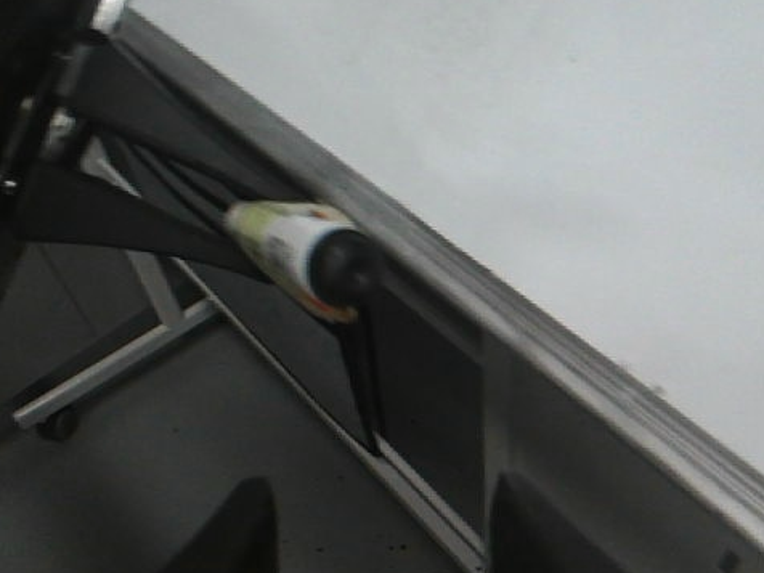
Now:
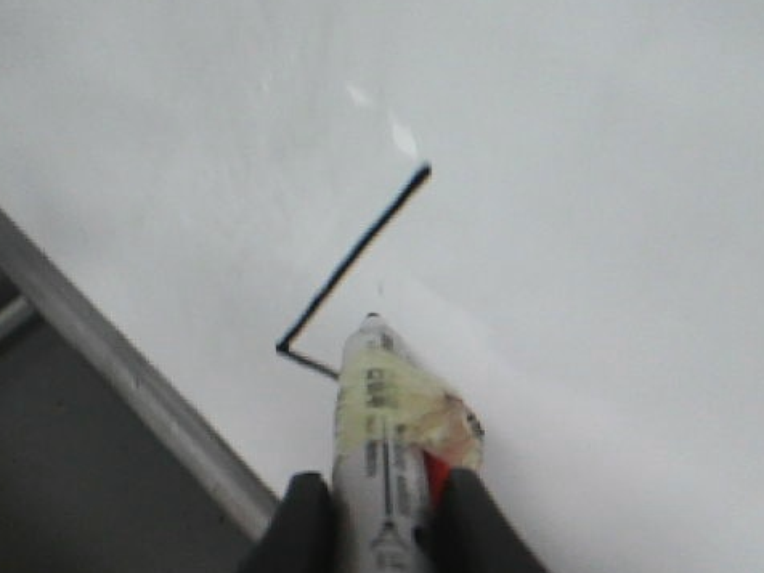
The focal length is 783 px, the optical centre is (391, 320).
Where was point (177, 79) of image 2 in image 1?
out of view
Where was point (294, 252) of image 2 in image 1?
[510, 48]
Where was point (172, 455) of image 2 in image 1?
[378, 242]
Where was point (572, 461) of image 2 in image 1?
out of view
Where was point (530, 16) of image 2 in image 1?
out of view
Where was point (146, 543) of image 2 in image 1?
hidden
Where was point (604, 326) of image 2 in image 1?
out of view
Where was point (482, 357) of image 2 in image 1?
[683, 98]
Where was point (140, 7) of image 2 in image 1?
out of view
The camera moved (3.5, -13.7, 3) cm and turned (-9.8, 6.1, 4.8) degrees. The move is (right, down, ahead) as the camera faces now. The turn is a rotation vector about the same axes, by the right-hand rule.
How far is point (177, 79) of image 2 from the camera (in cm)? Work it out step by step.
Match in image 1: out of view, so can't triangulate
Depth by eye: about 27.5 cm
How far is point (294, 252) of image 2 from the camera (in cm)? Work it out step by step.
Match in image 1: (510, 48)
Lens distortion: small
With the camera's turn undone = (510, 48) rotated by (9.8, -6.1, -4.8) degrees = (401, -116)
Shift in y = -116 - 252 = -368 px
Pixels from centre = -116 - 320 = -436 px
Depth = (focal length * move down - pixels from centre * move ahead) / shift = (783 * (-13.7) - (-436) * 3) / (-368) = (-10727.1 - (-1308)) / (-368) = -9419.1 / (-368) = 25.6 cm
